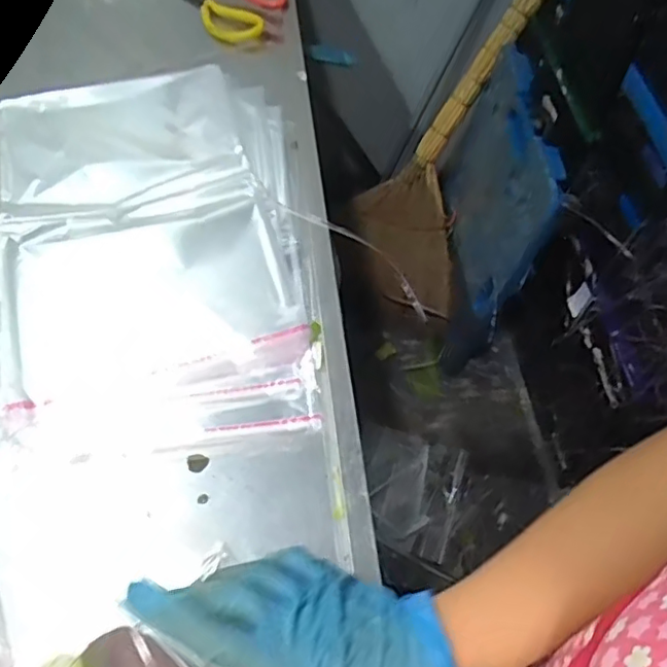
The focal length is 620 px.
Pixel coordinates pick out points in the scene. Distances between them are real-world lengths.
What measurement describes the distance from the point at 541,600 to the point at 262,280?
13.69 inches

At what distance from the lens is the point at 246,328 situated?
53.0cm

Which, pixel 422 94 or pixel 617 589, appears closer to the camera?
pixel 617 589

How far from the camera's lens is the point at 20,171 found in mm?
625

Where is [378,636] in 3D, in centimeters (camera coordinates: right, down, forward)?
(2.3, 15.5, 31.2)

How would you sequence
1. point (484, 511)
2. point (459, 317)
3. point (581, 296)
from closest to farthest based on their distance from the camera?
point (581, 296) → point (484, 511) → point (459, 317)

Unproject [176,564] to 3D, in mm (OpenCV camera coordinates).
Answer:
(-114, 167, 445)

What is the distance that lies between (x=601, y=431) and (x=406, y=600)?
806 millimetres

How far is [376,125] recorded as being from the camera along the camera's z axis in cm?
135.8

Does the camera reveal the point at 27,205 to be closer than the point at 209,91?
Yes

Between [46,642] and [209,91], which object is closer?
[46,642]

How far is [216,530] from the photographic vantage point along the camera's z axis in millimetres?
456

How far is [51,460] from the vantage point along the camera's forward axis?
480 mm

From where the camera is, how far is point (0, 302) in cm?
53.8

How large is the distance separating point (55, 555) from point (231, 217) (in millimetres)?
321

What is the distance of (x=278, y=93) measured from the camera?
72.3 centimetres

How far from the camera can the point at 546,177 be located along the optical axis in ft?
3.055

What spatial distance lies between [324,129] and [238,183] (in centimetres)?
88.0

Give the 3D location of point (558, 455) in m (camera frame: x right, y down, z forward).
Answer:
(0.459, 0.249, 1.250)

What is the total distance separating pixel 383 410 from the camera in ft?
4.444

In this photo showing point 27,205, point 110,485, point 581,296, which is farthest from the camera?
point 581,296

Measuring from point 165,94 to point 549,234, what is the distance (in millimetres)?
613

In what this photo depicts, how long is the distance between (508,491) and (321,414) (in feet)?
2.935
